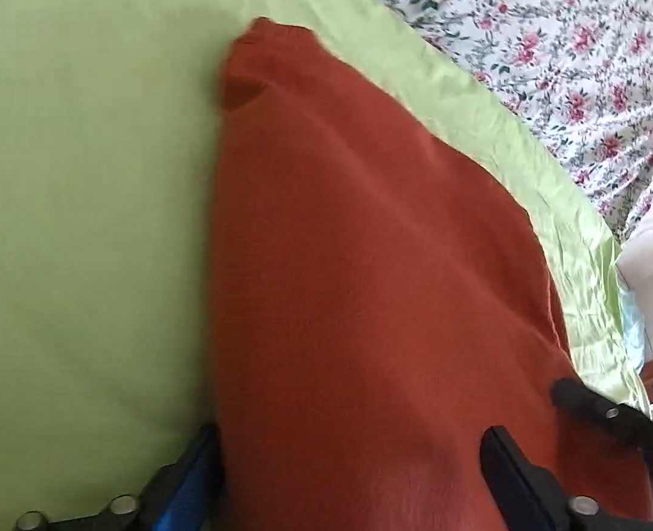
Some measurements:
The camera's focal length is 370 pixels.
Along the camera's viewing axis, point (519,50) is 35.5 cm out.
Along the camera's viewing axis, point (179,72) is 15.0 cm out.
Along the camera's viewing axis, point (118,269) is 10.3 cm out.
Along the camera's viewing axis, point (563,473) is 16.1 cm out.
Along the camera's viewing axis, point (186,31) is 16.5 cm out.
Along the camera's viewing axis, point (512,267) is 20.5 cm out.
